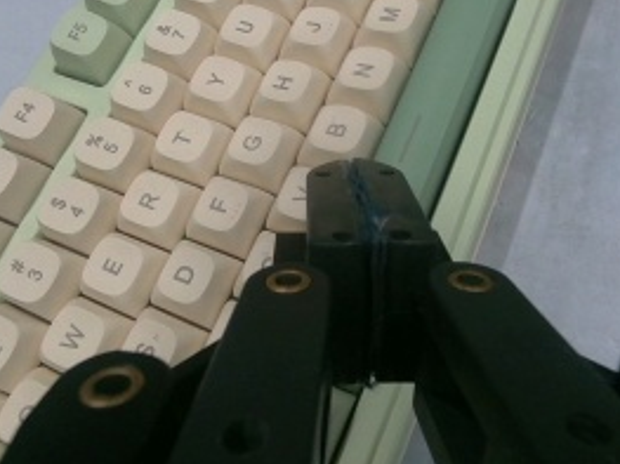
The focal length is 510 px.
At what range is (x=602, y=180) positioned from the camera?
137 millimetres

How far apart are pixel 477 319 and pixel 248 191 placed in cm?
7.1

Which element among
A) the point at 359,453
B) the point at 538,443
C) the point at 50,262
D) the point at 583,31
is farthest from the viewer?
the point at 583,31

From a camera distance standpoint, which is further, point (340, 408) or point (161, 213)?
point (161, 213)

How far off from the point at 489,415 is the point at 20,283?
11.3 cm

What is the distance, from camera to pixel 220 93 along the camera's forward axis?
0.454 feet

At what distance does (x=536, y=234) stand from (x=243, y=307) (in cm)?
9.5

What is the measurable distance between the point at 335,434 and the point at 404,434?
1.6 cm

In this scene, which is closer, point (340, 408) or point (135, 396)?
point (135, 396)

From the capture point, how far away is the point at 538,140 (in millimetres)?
145

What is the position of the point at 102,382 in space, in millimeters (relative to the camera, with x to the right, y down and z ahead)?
(-26, 19, 64)

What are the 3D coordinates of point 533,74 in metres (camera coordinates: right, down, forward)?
(0.060, -0.042, 0.136)

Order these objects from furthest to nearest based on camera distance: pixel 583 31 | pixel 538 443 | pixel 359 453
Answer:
pixel 583 31 → pixel 359 453 → pixel 538 443

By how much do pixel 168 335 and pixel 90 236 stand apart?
0.036 m

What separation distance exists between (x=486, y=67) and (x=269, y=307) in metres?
0.099

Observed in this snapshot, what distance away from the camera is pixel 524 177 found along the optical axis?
142mm

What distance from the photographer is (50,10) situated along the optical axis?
218mm

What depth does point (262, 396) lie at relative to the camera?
0.057m

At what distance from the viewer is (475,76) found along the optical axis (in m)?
0.130

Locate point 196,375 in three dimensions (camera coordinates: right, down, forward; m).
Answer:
(-0.015, 0.020, 0.071)

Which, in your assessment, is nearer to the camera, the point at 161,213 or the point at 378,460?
the point at 378,460

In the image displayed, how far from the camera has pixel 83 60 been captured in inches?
5.84

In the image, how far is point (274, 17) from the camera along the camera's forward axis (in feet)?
0.475
